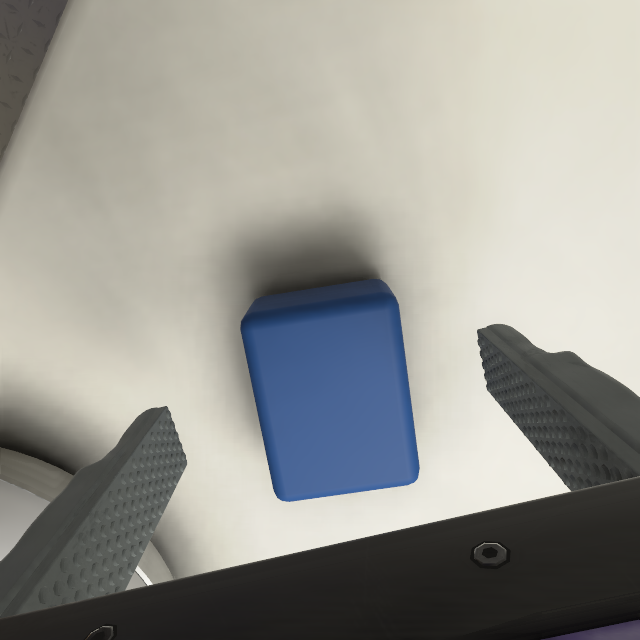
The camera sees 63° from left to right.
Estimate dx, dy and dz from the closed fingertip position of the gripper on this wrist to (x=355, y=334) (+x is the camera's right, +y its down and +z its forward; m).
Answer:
(0.010, -0.023, 0.005)

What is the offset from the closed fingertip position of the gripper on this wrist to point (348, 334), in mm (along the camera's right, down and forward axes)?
(8, -23, 5)

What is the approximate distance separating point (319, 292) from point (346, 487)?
0.078m

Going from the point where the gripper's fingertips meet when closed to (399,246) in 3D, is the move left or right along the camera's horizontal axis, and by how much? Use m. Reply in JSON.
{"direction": "right", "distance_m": 0.031}

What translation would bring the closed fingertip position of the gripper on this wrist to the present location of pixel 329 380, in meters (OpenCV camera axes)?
(0.001, -0.005, 0.009)

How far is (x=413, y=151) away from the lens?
211mm

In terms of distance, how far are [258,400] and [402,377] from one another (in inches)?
2.17

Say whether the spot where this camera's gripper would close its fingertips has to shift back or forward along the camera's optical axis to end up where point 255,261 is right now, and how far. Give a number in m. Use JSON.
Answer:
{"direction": "forward", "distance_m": 0.039}

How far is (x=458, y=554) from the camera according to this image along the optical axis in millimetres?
64

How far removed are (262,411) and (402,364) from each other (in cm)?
5.6

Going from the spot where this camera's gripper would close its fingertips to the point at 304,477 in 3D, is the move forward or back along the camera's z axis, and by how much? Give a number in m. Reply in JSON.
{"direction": "forward", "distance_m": 0.019}

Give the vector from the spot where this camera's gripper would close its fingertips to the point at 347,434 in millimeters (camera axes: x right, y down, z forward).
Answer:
(8, 16, 15)

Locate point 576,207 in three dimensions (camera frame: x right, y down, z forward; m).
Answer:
(0.107, -0.047, 0.216)

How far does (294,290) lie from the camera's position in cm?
22.5

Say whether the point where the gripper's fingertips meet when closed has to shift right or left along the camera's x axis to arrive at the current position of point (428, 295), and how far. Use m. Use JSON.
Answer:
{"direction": "right", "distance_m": 0.045}

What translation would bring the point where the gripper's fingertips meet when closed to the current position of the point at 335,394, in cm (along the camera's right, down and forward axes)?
(0.3, 0.0, 1.1)

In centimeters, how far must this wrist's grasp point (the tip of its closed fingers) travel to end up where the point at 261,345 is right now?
3.1

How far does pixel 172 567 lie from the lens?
0.260 meters

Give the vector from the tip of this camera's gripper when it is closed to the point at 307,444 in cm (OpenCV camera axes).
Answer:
(-0.7, 2.0, 1.6)

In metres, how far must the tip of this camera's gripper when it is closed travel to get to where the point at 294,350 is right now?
0.021
